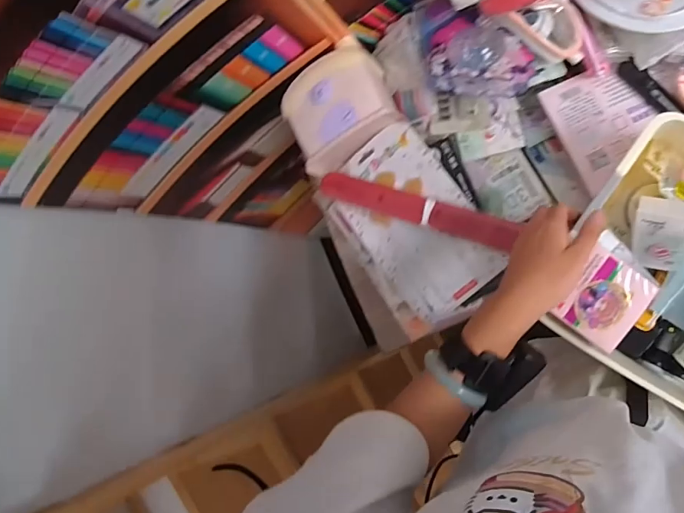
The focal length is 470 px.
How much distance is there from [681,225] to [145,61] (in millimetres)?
598

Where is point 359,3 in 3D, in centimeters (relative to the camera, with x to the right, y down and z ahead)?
(0.1, -30.9, 53.0)

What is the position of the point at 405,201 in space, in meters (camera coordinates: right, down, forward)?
(0.076, -0.067, 0.567)

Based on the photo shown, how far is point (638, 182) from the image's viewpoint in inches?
17.34

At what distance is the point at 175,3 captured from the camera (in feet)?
1.338

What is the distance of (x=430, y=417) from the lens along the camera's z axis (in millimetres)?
367

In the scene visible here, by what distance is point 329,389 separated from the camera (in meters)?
0.766

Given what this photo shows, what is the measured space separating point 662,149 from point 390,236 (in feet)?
1.131

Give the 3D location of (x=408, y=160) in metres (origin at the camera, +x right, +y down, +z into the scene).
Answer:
(0.081, -0.119, 0.580)

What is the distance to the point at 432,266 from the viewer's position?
1.853 feet

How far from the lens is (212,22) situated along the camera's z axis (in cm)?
46.8

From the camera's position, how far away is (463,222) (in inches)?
21.17

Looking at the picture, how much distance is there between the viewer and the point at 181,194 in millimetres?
822

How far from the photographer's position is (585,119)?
0.481 m
